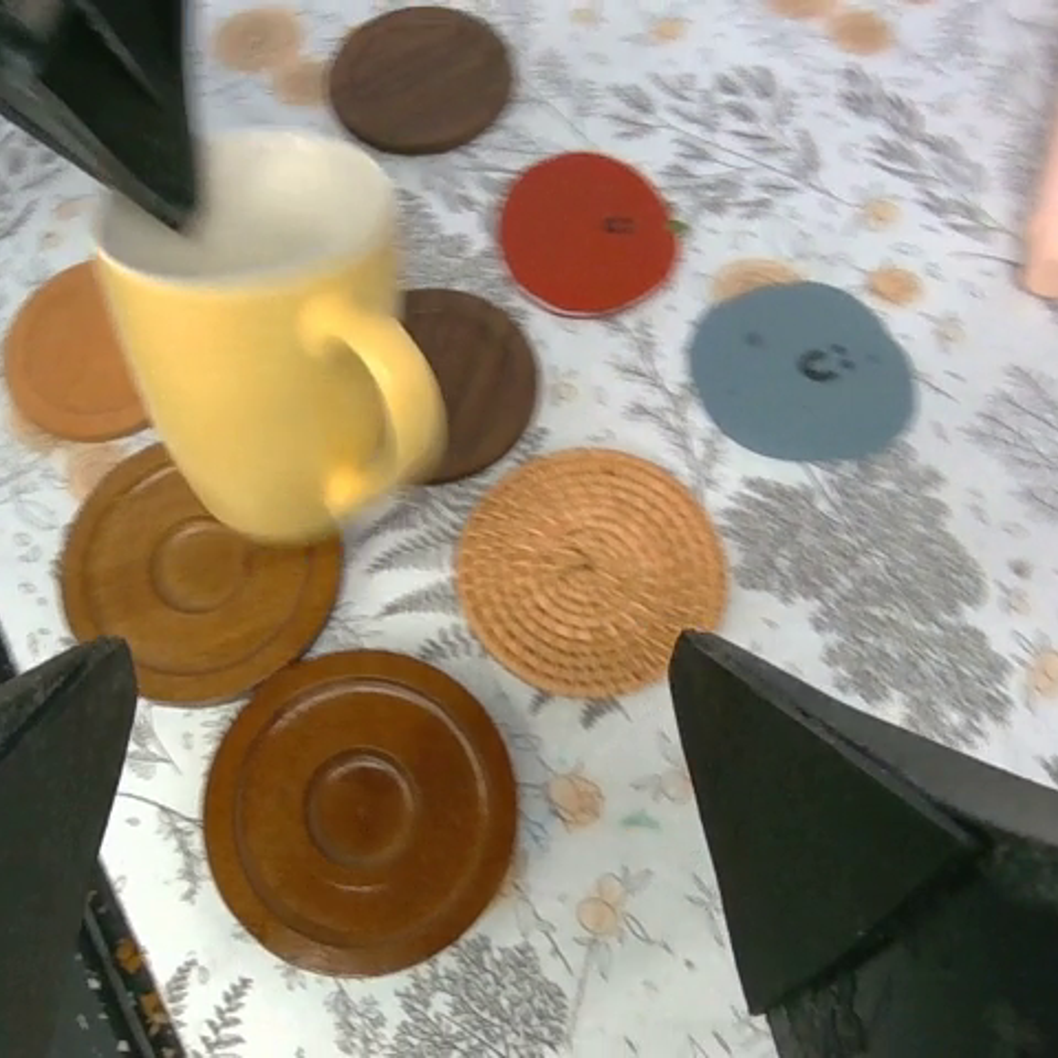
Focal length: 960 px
Longest visible extent of the yellow mug seen at 283,375, in mm? -> close to 118 mm
The grey-blue coaster seen at 803,369 width, in mm? -> Close to 86 mm.
Would you say the yellow mug seen at 283,375 is wider than 100 mm? Write 1 for yes and 0 for no. -> 0
open gripper how much for the red coaster seen at 587,241, in mm? -> Probably around 76 mm.
For the dark brown coaster seen at 419,82 and the yellow mug seen at 283,375, whose distance to the camera is larger? -> The dark brown coaster lies farther out.
Please estimate how far the dark brown coaster seen at 419,82 lies from the yellow mug seen at 283,375. Measure in mm. -> Approximately 280 mm.
